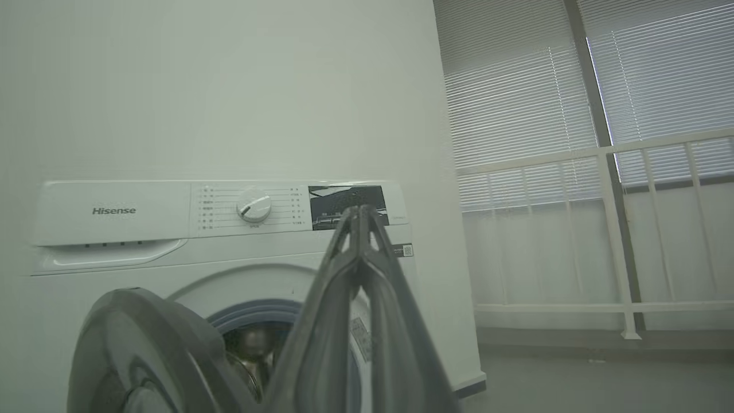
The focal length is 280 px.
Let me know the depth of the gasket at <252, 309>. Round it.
0.5 m
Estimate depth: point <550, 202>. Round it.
1.7 m
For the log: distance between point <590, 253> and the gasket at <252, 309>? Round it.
1.9 m
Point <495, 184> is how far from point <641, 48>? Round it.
1.1 m
